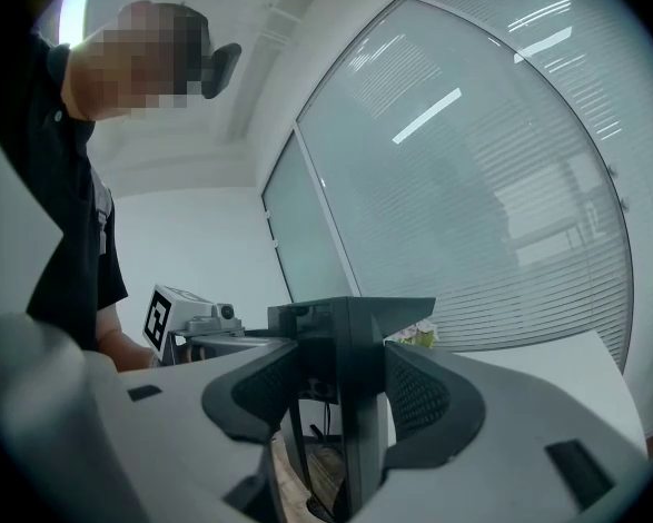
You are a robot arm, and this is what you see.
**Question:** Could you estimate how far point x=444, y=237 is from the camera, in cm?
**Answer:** 50.2

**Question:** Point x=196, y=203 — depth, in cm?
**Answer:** 138.8

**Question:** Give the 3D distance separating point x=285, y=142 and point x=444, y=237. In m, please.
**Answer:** 1.312

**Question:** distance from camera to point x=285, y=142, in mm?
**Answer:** 1156

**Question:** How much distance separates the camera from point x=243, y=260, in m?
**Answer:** 1.485

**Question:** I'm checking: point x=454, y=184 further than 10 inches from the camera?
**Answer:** Yes

